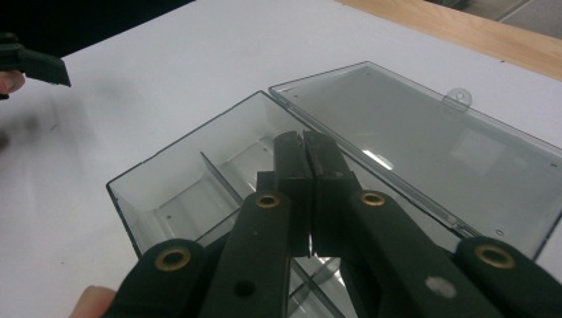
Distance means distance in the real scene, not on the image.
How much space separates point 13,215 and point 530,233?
36.5 cm

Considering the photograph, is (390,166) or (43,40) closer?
(390,166)

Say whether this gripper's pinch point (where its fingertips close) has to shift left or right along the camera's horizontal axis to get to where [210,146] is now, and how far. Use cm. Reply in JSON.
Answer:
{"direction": "left", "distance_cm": 6.1}

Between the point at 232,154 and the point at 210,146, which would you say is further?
the point at 232,154

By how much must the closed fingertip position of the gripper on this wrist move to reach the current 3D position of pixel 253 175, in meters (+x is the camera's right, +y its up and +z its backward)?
(-0.029, -0.006, -0.108)

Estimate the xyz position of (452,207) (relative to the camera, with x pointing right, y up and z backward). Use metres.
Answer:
(0.110, -0.031, -0.183)

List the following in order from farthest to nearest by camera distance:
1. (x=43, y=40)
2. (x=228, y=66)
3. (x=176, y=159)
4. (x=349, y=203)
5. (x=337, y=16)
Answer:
(x=43, y=40) > (x=337, y=16) > (x=228, y=66) > (x=176, y=159) > (x=349, y=203)

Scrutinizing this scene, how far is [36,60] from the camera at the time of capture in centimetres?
24.9

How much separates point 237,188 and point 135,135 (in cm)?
12.6

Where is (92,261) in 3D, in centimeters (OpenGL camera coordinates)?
(-12.9, -7.0, -19.5)

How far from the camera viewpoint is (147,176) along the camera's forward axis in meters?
0.192

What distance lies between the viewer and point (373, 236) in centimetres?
6.1

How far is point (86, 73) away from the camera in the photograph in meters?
0.353

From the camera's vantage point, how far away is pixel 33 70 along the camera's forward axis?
253mm

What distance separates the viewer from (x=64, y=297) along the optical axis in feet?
0.598

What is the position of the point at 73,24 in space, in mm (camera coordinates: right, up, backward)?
(-355, 230, -490)

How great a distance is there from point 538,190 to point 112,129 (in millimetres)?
348

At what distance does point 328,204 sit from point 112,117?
0.941ft

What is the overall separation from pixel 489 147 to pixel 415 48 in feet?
0.451

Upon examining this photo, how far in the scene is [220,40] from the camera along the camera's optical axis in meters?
0.360

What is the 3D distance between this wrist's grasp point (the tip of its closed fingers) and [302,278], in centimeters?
7.5

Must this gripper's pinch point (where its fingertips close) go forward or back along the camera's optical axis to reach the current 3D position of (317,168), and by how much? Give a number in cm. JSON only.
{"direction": "back", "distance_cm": 2.6}

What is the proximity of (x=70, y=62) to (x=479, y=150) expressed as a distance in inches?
18.39

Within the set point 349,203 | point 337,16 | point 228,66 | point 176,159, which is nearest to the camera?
point 349,203

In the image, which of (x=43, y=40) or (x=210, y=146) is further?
(x=43, y=40)

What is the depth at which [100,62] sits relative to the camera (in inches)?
14.35

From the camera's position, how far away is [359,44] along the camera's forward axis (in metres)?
0.313
